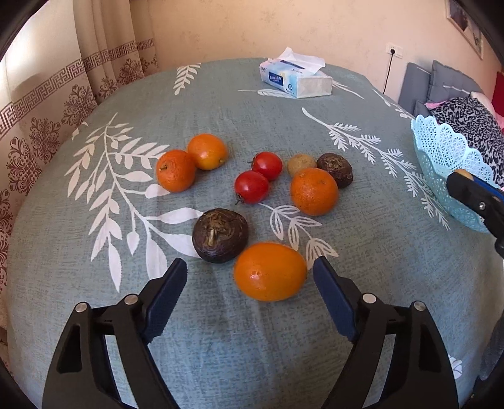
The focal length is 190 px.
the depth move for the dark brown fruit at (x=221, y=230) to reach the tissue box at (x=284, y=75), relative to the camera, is farther
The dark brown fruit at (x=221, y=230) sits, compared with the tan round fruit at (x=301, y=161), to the left in the photo.
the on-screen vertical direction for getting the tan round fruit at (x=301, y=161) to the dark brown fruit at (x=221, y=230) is down
